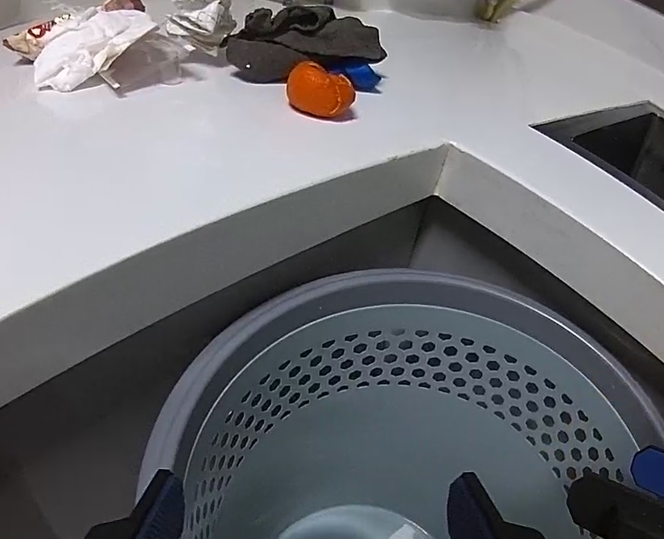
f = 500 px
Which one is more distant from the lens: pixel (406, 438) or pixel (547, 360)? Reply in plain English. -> Pixel (406, 438), I'd say.
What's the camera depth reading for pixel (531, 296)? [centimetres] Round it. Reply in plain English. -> It's about 29 cm away.
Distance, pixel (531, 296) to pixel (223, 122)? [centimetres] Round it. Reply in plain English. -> Around 21 cm, point to point.
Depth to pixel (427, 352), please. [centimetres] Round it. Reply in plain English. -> 31 cm, roughly.
